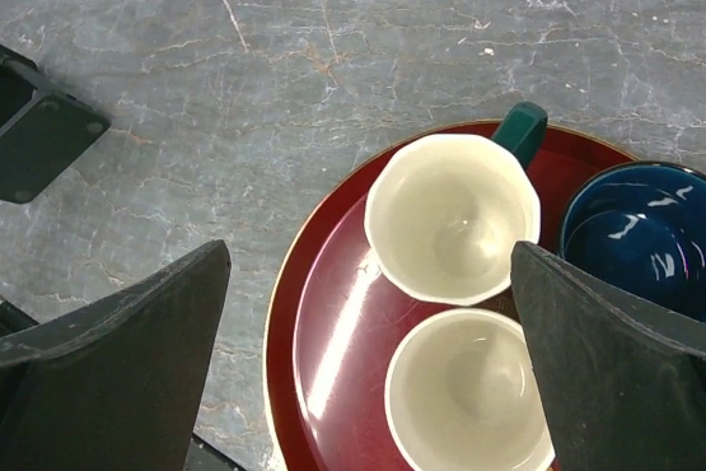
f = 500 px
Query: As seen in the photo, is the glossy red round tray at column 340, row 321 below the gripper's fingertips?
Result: yes
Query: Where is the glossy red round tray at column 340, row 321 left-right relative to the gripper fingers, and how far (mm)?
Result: 23 millimeters to the left
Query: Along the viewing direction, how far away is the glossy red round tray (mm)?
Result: 352 millimeters
